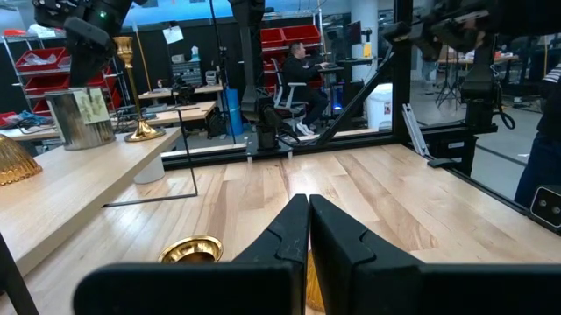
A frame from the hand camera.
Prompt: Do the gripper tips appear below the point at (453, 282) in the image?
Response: no

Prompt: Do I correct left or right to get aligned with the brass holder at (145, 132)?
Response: left

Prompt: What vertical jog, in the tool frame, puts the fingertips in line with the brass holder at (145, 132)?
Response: down: 2.5 inches

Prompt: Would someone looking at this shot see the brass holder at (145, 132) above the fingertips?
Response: yes

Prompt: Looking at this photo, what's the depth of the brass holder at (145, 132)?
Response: 18.8 inches

